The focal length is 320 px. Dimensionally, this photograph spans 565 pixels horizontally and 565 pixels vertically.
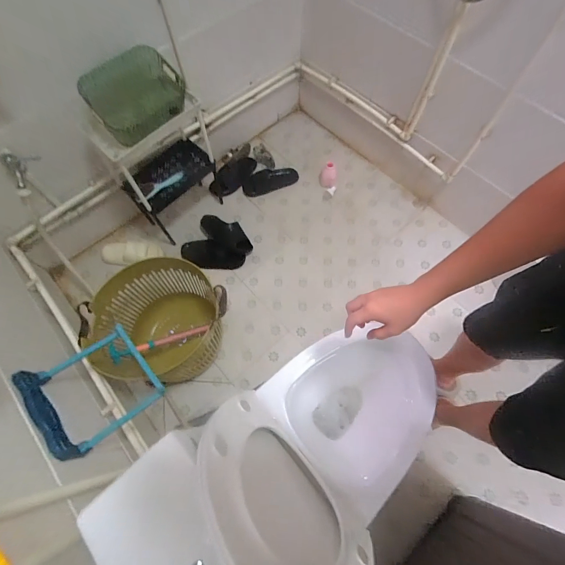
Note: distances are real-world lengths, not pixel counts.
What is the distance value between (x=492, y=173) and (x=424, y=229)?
331 mm

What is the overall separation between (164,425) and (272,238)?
83.2 centimetres

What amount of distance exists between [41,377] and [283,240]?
3.148ft

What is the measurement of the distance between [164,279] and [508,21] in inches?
47.29

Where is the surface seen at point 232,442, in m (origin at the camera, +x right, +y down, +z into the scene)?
(-0.076, 0.246, 0.487)

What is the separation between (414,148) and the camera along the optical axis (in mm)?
1238

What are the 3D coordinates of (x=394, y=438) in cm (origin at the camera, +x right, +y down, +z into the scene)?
(31.6, 43.9, 89.5)

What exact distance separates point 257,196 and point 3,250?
3.186ft

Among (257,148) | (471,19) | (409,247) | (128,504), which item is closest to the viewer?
(128,504)

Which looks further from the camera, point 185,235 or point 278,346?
point 185,235

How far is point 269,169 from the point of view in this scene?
1.517m

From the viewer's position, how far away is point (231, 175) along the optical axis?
1.488 meters

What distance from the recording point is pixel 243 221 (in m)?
1.410

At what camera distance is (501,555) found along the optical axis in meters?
0.693

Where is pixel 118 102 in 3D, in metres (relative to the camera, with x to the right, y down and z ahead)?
(-0.581, -0.638, 1.125)

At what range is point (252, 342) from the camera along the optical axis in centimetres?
123.4

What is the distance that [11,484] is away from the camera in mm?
476

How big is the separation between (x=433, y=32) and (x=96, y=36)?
3.651 feet

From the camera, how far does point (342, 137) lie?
162.0 cm

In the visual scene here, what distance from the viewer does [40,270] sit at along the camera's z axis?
1.262m

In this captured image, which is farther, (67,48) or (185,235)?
(185,235)

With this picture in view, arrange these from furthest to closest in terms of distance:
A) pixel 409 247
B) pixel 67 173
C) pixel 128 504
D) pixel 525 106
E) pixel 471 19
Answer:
pixel 409 247 → pixel 67 173 → pixel 525 106 → pixel 471 19 → pixel 128 504

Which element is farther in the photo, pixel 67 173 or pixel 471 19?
pixel 67 173
